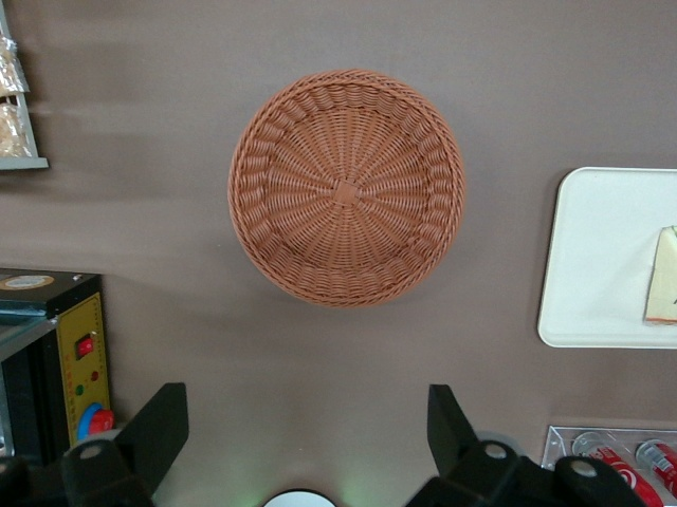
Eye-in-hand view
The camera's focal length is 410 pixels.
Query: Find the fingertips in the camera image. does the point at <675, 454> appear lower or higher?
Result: lower
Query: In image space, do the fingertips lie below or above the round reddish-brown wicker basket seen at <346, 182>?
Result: below
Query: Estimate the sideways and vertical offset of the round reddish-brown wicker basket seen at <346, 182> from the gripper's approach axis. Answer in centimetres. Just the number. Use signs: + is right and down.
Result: 2.1, -8.9
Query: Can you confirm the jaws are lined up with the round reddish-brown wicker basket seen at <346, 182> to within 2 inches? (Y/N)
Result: N
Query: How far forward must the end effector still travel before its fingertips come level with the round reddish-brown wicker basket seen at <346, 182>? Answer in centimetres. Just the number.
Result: 40.0
